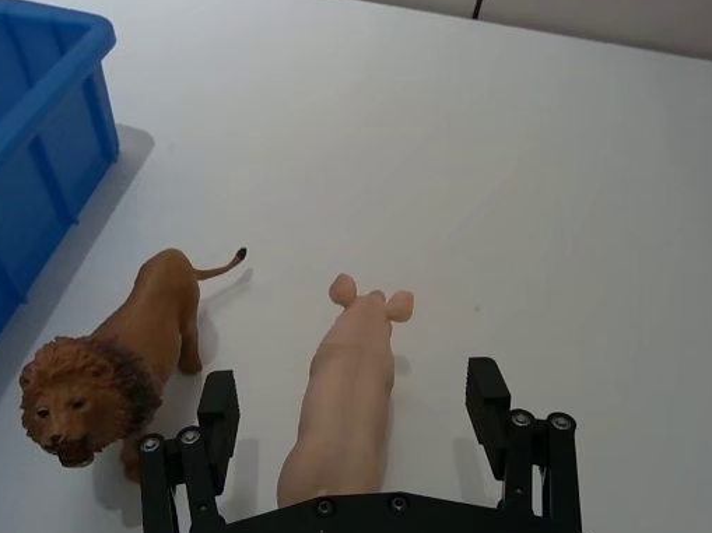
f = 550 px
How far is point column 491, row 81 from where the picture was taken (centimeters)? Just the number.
37.9
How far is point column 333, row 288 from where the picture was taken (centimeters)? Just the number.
24.4
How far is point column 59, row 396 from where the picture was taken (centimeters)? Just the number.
13.8
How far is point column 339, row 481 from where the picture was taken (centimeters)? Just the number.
16.8
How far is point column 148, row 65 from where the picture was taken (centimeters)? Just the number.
34.9
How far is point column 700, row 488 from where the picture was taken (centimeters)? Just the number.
21.5
